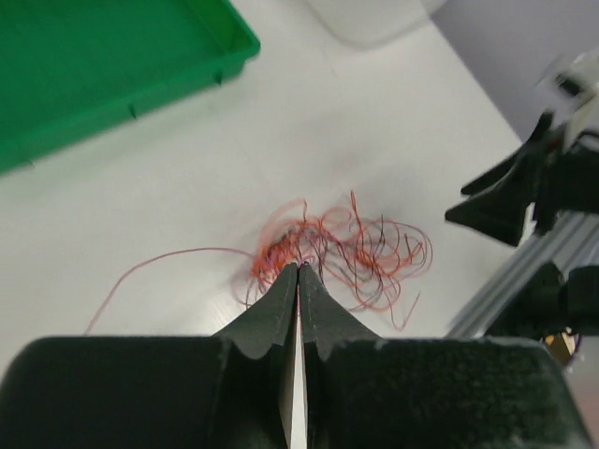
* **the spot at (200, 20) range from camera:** 53.2 centimetres
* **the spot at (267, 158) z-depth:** 50.9 centimetres
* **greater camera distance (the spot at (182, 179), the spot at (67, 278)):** the spot at (182, 179)
